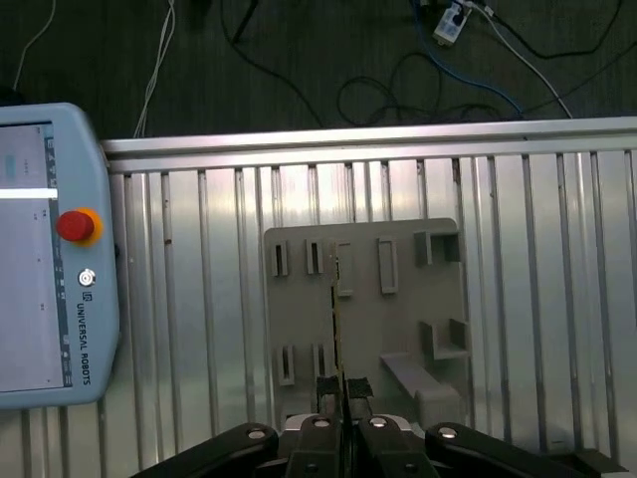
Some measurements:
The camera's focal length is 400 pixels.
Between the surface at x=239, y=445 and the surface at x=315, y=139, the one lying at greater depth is the surface at x=315, y=139.
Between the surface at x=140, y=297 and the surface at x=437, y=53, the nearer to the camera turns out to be the surface at x=140, y=297.
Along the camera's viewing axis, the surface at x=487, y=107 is 1.30 m out.
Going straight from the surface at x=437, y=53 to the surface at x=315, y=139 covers 1.09 m.
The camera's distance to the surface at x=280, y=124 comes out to 1.28 m.
